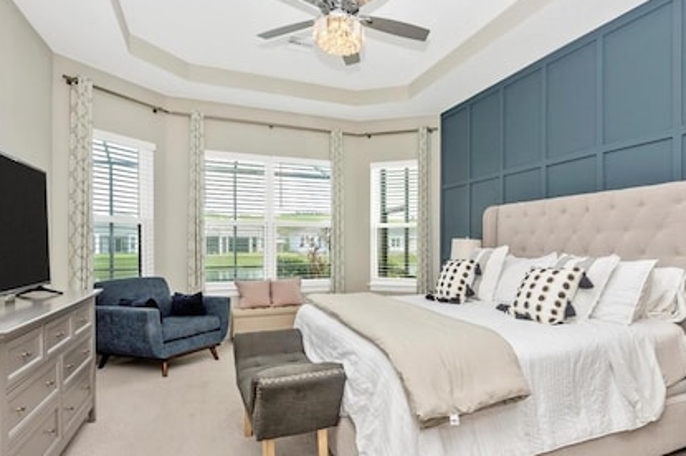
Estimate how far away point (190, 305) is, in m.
4.887
